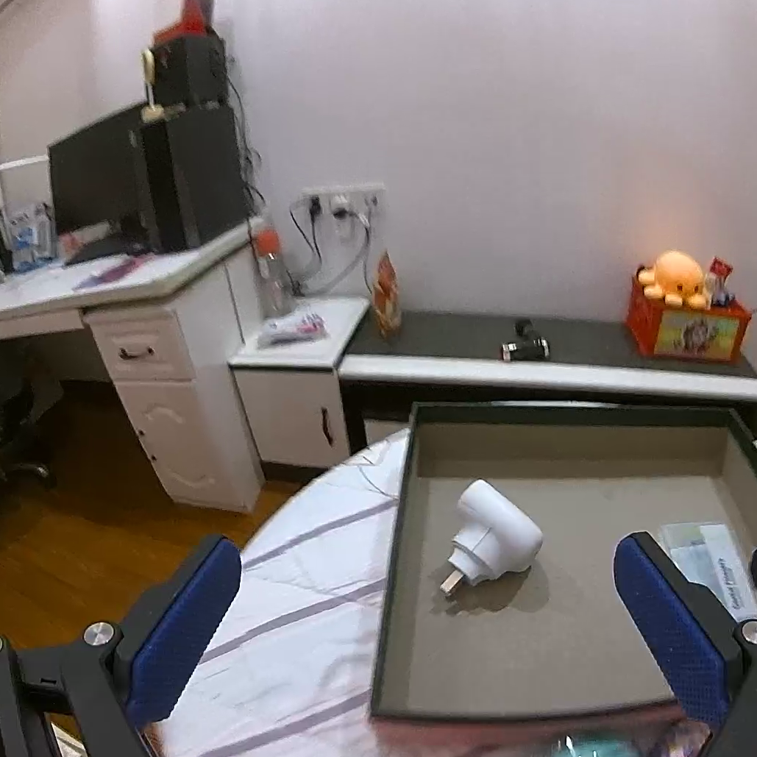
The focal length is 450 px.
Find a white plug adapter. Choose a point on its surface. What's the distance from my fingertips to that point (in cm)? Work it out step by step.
Where the fingertips would meet: at (422, 524), depth ≈ 13.1 cm
White plug adapter: at (493, 538), depth ≈ 26.1 cm
Ahead = object depth − fingertip depth = 26.1 − 13.1 = 13.0 cm
Right of the fingertips ≈ 4.3 cm
Down from the fingertips ≈ 4.4 cm
Total distance = √(ahead² + right² + down²) = √(13.0² + 4.3² + 4.4²) = 14.4 cm
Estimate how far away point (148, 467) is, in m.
1.41
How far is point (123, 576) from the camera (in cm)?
103.9
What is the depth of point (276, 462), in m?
1.31
